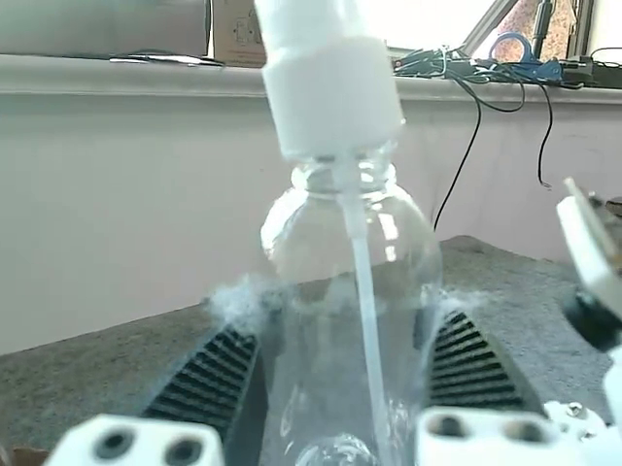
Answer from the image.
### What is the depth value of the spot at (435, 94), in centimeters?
60.6 centimeters

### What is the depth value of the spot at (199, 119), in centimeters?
44.2 centimeters

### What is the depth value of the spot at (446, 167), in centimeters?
67.2 centimeters

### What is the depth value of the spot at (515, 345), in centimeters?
43.1 centimeters

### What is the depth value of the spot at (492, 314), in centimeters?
49.5 centimeters

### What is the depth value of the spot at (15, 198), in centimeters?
37.7 centimeters

